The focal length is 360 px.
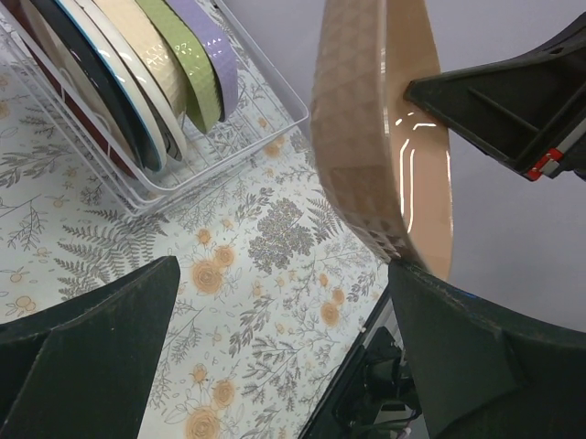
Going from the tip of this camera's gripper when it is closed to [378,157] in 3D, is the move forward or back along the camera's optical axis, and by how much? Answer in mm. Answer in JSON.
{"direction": "back", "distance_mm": 43}

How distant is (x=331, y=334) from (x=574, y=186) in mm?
441

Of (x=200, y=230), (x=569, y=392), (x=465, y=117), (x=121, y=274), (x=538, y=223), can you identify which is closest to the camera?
(x=569, y=392)

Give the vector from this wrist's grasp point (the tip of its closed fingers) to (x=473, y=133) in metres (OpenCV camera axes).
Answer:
(0.121, -0.075, 0.077)

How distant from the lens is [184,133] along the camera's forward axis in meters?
0.53

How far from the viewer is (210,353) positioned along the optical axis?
42.8 centimetres

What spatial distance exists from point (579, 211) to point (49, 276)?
73.2 centimetres

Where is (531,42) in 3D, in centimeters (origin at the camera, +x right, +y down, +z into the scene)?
(34.7, -25.5, 50.1)

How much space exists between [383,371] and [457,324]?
493 mm

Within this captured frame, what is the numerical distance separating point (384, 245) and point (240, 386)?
1.208 feet

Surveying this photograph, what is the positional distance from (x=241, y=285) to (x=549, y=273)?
0.54 m

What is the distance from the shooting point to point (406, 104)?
9.08 inches

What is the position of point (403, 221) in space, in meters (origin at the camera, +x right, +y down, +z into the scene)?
(0.037, 0.000, 0.114)

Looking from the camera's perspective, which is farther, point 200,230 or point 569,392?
point 200,230

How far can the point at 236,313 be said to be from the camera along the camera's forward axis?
0.47 meters

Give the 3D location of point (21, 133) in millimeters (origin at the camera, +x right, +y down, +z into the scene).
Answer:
(-290, -98, 389)

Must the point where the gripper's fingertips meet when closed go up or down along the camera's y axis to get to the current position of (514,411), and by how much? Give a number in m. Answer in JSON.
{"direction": "down", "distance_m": 0.019}

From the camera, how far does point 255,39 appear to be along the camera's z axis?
741 mm

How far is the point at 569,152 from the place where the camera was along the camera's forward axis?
0.663ft

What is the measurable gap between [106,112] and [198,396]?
310mm

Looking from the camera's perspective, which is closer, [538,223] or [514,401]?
[514,401]

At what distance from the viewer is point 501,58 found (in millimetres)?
528

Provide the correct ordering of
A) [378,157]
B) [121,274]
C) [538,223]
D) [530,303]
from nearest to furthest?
1. [378,157]
2. [121,274]
3. [538,223]
4. [530,303]

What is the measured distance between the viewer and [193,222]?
48.5 cm

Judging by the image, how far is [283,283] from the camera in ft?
1.78

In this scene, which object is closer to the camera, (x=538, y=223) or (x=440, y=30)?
(x=440, y=30)

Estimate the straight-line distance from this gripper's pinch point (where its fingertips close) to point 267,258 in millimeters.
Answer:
395
